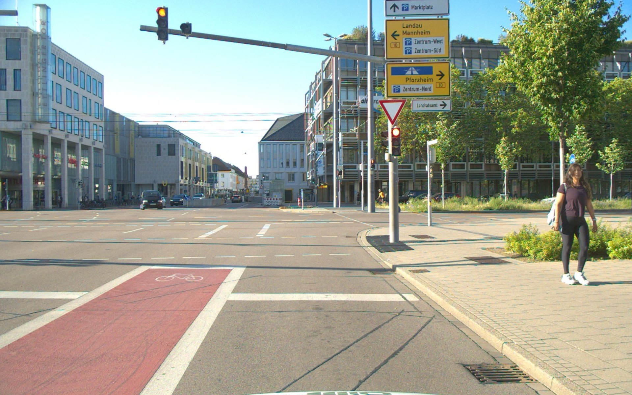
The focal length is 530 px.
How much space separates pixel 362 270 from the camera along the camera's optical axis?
34.4 ft

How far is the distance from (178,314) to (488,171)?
70.8 meters

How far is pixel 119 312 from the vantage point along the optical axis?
658cm

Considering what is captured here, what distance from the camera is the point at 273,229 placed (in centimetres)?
2142

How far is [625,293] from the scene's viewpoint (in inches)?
282

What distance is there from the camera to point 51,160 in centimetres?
7013

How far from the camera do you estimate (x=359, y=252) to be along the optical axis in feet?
43.8

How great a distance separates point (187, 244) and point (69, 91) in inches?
2793

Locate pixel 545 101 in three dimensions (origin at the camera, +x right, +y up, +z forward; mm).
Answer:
(5084, 1995, 12040)

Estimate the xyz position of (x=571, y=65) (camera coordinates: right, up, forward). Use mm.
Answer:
(5464, 2676, 11585)

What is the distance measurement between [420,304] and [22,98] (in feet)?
228

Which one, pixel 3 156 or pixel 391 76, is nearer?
pixel 391 76

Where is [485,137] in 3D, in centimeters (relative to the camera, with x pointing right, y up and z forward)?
(2258, 749, 7300)

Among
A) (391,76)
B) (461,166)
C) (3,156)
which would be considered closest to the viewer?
(391,76)

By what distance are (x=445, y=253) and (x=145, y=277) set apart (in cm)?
678

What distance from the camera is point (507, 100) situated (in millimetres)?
63298

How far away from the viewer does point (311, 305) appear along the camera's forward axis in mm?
7238

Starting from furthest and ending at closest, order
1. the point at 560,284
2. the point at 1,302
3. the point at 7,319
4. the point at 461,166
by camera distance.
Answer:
1. the point at 461,166
2. the point at 560,284
3. the point at 1,302
4. the point at 7,319

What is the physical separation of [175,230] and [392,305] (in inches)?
603

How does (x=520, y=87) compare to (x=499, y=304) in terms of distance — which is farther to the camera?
(x=520, y=87)

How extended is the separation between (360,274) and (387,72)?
24.7ft

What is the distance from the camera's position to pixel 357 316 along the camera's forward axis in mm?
6552
